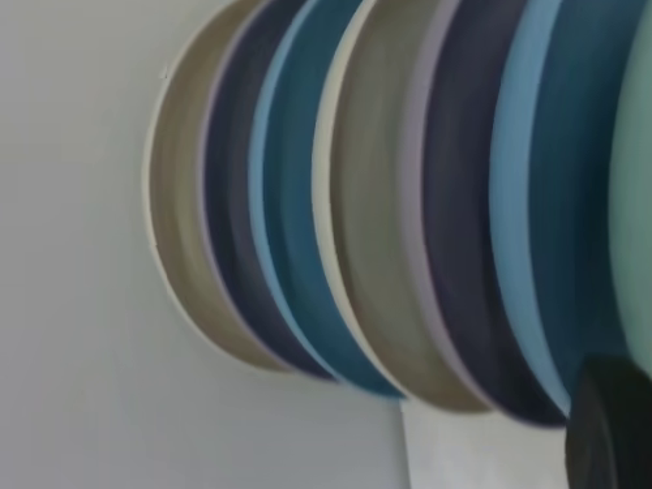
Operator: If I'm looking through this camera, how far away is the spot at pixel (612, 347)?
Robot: Around 9.8 inches.
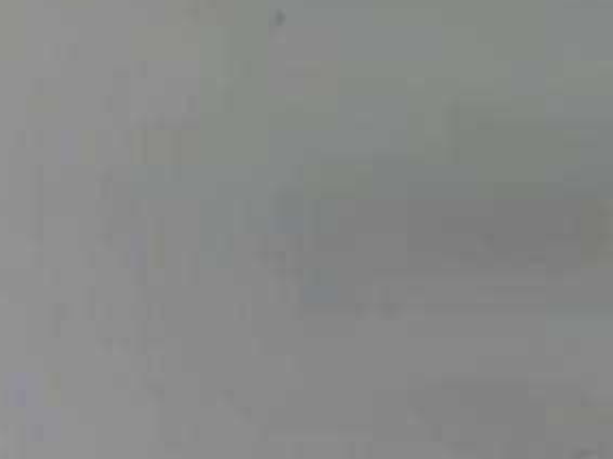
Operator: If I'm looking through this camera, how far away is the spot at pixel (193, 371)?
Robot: Around 17.8 inches.
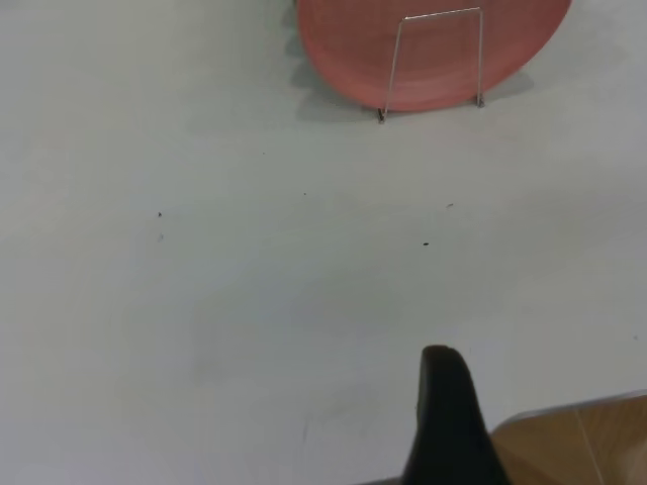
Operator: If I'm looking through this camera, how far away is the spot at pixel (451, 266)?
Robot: Around 18.3 inches.
